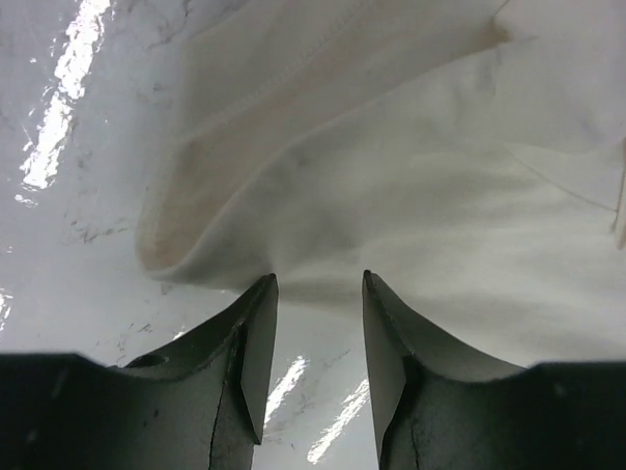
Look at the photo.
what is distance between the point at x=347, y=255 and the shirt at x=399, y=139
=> roughly 4.8 cm
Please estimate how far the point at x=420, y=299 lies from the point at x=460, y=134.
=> roughly 7.6 cm
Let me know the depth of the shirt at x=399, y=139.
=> roughly 14.0 cm
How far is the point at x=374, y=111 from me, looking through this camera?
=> roughly 13.4 cm
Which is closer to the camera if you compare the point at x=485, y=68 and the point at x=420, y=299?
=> the point at x=485, y=68
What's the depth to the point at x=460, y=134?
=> roughly 14.4 cm
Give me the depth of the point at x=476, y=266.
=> roughly 18.2 cm
